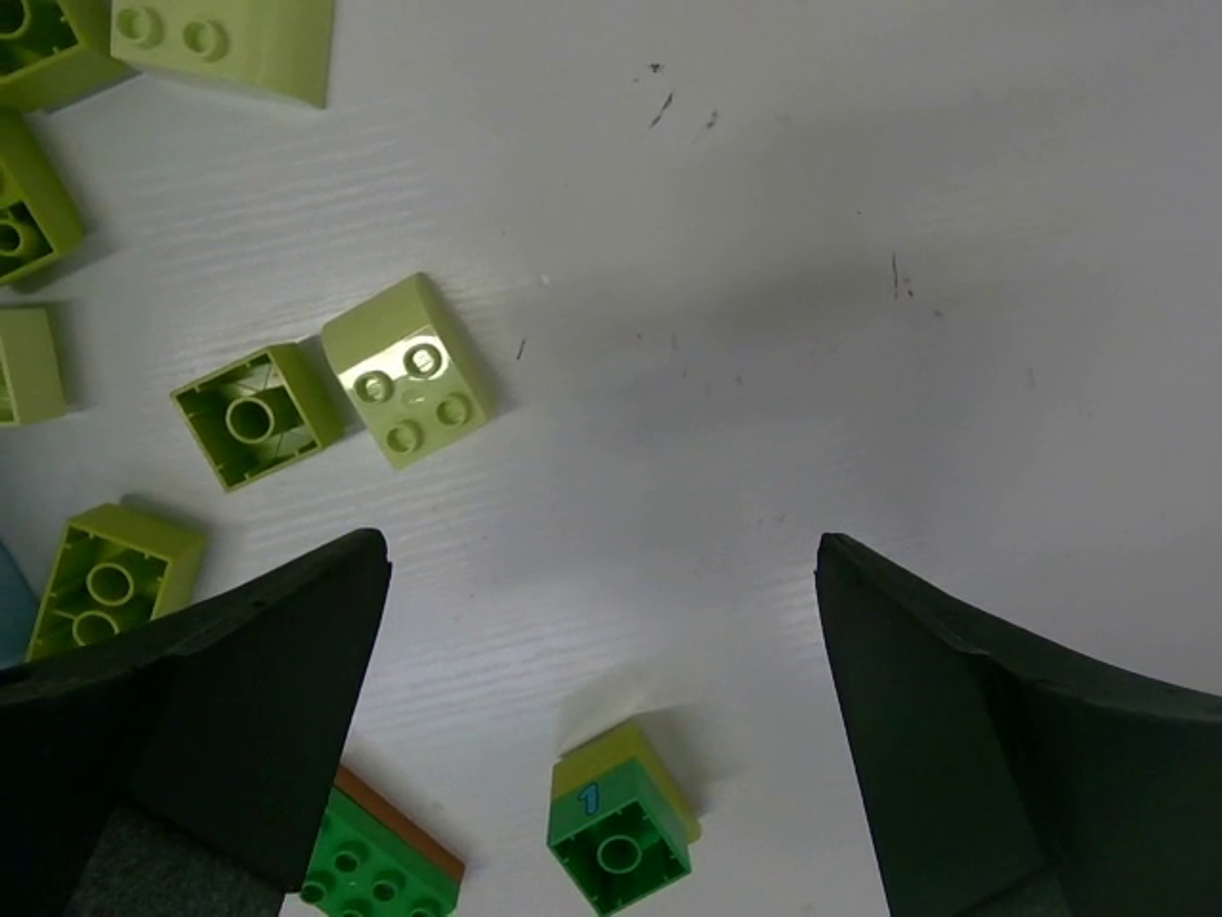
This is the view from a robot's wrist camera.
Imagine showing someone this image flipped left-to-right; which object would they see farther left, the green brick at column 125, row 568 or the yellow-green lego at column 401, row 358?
The yellow-green lego
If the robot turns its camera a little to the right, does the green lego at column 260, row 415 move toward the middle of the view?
No
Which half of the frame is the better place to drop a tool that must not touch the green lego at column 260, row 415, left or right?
Right
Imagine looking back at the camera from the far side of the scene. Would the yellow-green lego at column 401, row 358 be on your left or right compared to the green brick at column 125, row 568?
Left
